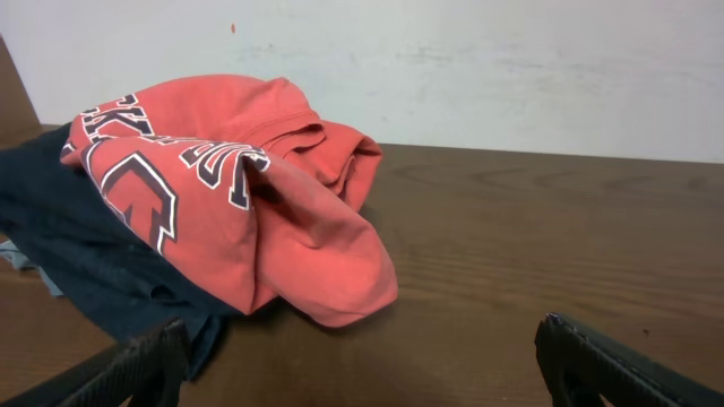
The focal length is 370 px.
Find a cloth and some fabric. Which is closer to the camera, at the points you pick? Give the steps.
Cloth: at (127, 288), depth: about 25.7 cm
Fabric: at (232, 176), depth: about 19.1 cm
Depths: 19.1 < 25.7
Closer to the camera: fabric
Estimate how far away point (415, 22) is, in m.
0.517
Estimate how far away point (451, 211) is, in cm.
45.2
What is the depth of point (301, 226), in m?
0.230
